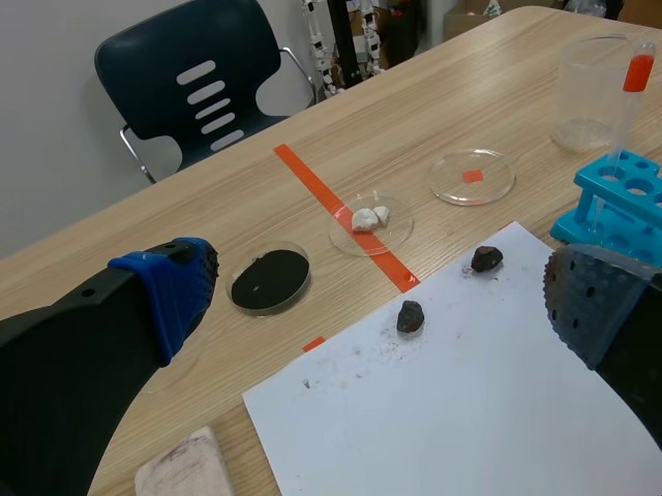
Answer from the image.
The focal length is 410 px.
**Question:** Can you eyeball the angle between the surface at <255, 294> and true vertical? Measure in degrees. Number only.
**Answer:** 87

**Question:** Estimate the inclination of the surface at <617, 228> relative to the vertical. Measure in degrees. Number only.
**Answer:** 81

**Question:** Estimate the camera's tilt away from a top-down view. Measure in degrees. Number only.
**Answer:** 45

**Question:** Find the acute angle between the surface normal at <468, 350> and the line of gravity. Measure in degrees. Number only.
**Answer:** 0

